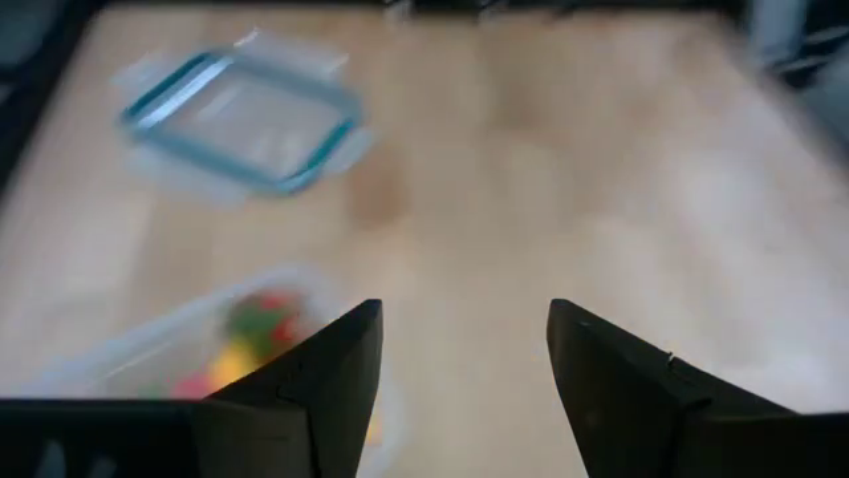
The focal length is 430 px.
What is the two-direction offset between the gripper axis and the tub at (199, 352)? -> Move the gripper 15.0 centimeters to the left and 9.6 centimeters down.
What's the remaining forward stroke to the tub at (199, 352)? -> 12.5 centimeters along the approach axis.
